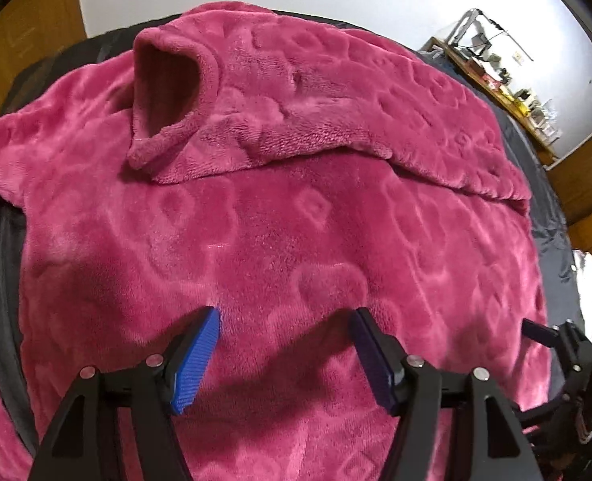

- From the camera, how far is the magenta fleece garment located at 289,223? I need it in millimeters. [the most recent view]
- Close to 127 millimetres.
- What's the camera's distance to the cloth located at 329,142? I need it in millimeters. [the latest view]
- It's 138 millimetres away.
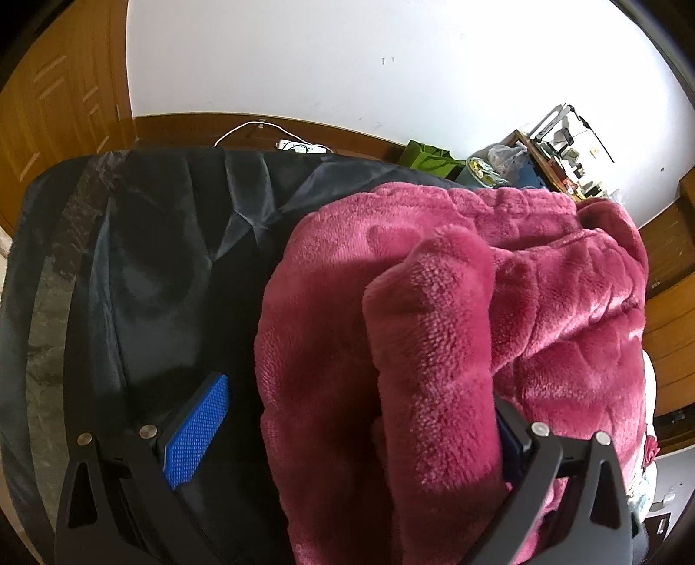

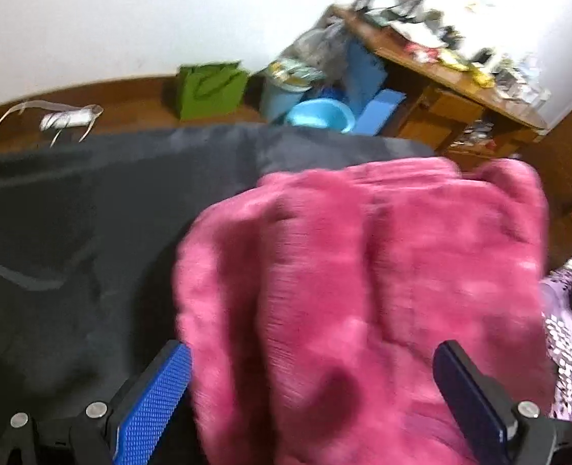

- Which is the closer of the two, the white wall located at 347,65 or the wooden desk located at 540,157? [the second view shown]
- The white wall sits closer.
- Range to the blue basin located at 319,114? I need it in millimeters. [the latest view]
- The depth is 1409 millimetres.
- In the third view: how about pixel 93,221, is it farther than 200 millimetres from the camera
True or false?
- true
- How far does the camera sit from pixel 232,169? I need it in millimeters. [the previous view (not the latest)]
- 230 millimetres or so.
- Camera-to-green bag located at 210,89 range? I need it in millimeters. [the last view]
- Roughly 1292 millimetres.
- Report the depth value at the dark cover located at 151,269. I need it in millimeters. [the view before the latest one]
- The dark cover located at 151,269 sits about 176 millimetres away.
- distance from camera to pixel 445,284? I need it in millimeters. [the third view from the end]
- Roughly 142 millimetres from the viewpoint.
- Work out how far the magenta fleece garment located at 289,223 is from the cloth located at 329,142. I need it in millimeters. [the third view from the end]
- That's roughly 56 millimetres.
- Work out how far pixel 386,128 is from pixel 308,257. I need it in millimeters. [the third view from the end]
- Estimated: 109 millimetres.
